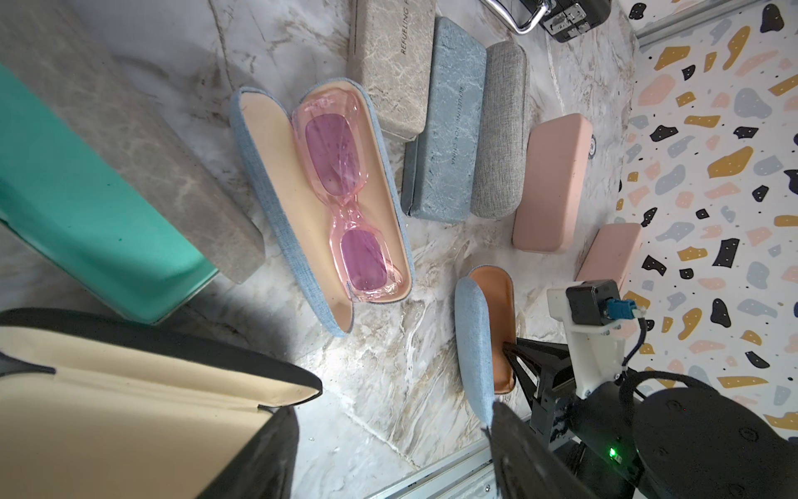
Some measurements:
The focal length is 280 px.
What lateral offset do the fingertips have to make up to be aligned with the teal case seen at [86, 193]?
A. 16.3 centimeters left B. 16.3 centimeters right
A.
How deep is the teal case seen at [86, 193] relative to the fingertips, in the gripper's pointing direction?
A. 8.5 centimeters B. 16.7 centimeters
A.
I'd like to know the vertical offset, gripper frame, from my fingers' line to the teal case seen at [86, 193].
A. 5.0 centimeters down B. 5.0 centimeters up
B.
